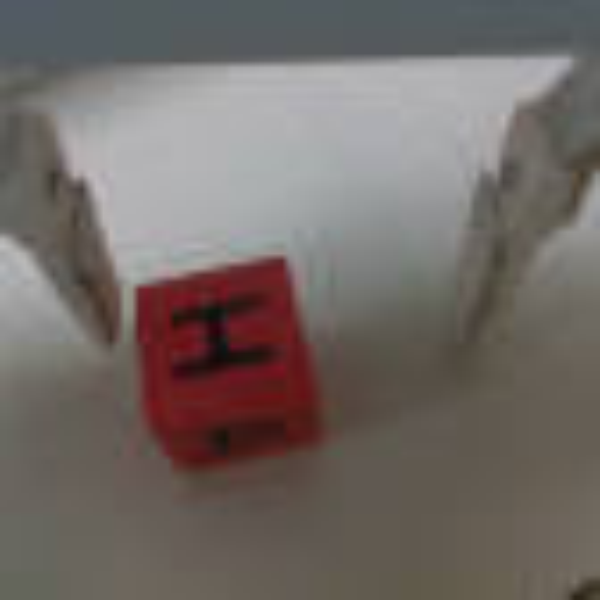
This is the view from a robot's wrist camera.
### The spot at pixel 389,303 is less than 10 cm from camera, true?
No

